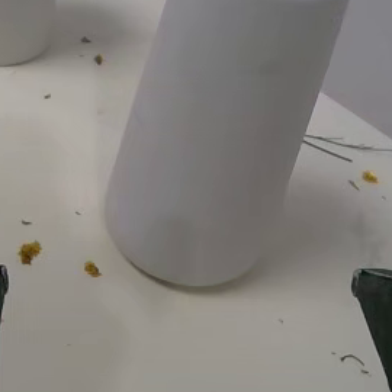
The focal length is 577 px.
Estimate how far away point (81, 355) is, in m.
0.230
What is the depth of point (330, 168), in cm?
33.3
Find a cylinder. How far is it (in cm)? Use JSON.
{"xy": [231, 113], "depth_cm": 19.5}
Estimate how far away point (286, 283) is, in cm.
27.2
